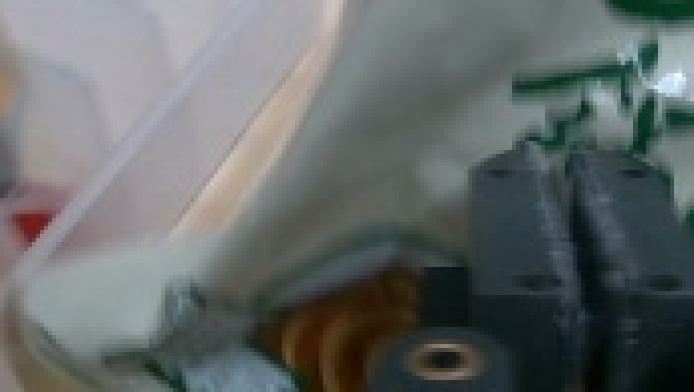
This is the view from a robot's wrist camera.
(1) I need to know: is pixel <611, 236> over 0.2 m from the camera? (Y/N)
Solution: N.
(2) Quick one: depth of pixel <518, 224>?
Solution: Estimated at 8.8 cm.
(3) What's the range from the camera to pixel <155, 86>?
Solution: Looks like 26.3 cm.
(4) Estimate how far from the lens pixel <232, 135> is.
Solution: Depth: 24.7 cm.
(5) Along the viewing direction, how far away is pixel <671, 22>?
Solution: Approximately 12.3 cm.
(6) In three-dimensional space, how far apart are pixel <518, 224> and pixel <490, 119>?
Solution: About 4.3 cm, straight-line.
